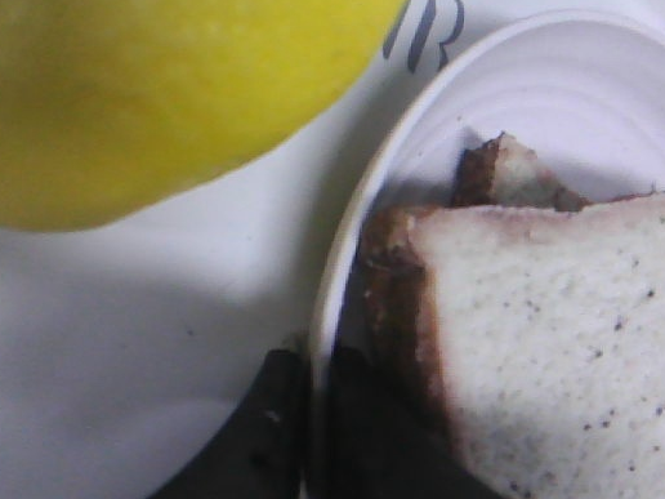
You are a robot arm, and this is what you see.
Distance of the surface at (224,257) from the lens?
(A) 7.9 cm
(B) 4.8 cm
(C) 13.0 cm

(C) 13.0 cm

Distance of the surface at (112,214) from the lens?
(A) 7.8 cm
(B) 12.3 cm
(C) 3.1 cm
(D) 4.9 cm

(A) 7.8 cm

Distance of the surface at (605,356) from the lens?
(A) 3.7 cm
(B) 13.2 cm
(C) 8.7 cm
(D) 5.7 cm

(B) 13.2 cm

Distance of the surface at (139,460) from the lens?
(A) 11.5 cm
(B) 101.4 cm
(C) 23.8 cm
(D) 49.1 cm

(A) 11.5 cm

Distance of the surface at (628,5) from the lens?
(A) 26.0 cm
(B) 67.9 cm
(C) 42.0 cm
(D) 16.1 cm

(A) 26.0 cm

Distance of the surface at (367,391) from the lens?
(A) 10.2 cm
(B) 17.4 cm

(A) 10.2 cm

